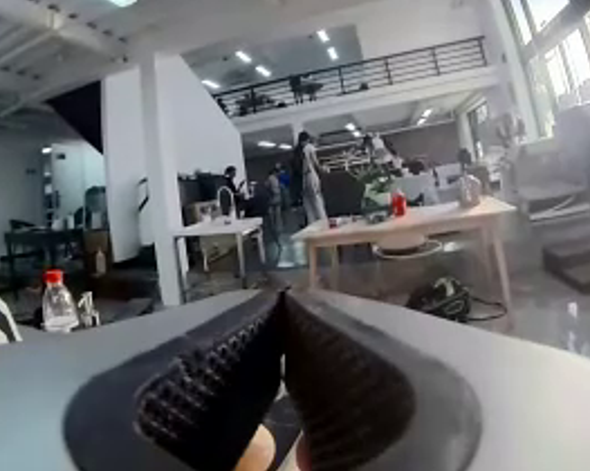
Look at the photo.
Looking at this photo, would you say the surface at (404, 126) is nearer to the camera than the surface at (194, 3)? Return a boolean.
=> False
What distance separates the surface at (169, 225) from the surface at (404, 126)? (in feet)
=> 9.2 feet.
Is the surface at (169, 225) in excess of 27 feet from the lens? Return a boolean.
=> False
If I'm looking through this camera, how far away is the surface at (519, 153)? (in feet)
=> 11.5 feet.
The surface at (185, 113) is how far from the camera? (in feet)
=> 11.5 feet.
